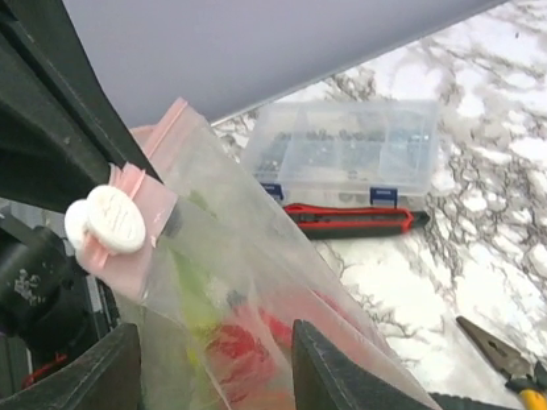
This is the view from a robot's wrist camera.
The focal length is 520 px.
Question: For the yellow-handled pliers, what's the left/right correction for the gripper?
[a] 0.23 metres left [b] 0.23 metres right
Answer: b

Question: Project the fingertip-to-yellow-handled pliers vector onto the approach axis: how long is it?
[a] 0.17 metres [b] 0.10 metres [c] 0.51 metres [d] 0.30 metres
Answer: b

